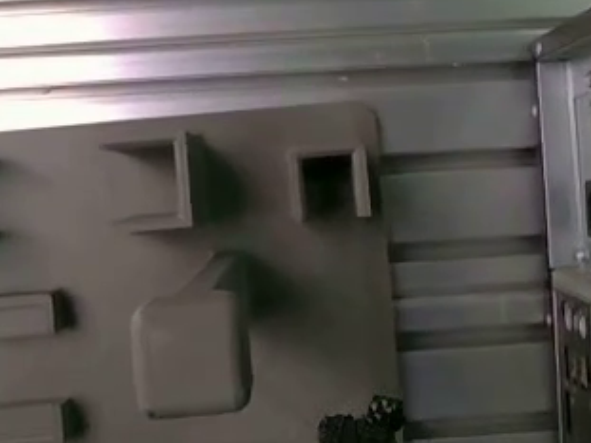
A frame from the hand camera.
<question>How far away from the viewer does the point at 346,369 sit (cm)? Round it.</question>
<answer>Seen from the camera, the point at 346,369 lies at a depth of 34 centimetres.</answer>
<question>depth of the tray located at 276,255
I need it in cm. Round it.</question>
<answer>The estimated depth of the tray located at 276,255 from the camera is 33 centimetres.</answer>
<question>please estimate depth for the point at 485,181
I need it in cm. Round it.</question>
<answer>In this image, the depth of the point at 485,181 is roughly 34 centimetres.</answer>
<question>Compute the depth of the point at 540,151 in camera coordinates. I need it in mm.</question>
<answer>Along the camera's viewing axis, the point at 540,151 is 335 millimetres out.</answer>
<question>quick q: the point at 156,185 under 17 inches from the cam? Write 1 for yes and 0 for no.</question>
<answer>1</answer>
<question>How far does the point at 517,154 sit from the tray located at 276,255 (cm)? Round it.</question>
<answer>Measured point to point, the tray located at 276,255 and the point at 517,154 are 12 centimetres apart.</answer>
